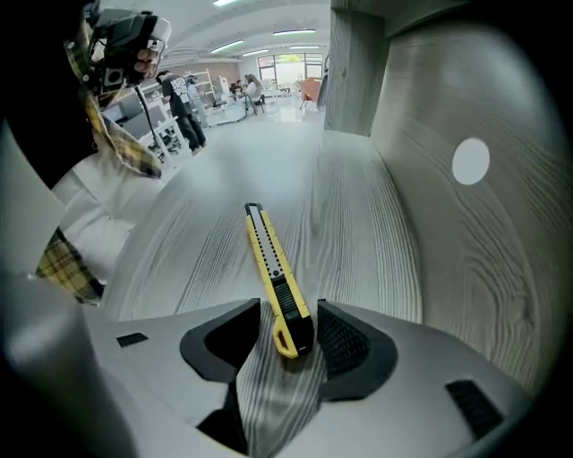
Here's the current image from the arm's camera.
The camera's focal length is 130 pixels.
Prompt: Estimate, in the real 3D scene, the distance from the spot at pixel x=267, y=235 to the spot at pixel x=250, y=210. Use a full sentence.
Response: From the spot at pixel x=267, y=235 to the spot at pixel x=250, y=210 it is 4.2 centimetres.

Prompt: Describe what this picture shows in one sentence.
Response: A gripper with black fingertips is positioned around a yellow and black utility knife on a grey wood-grain surface, with people in a bright room behind.

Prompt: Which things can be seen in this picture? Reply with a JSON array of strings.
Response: ["utility knife", "gripper jaws", "wood-grain surface", "wood-grain panel", "white round spot", "people", "ceiling lights", "window"]

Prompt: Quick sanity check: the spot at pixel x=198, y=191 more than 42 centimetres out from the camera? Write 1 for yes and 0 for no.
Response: 0

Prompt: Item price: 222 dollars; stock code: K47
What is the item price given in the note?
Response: 222 dollars

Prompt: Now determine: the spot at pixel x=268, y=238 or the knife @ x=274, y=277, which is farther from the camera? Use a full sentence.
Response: Of the spot at pixel x=268, y=238 and the knife @ x=274, y=277, the one sitting further away is the spot at pixel x=268, y=238.

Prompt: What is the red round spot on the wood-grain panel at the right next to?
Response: The round spot is white, not red; only bare wood-grain panel surrounds it.

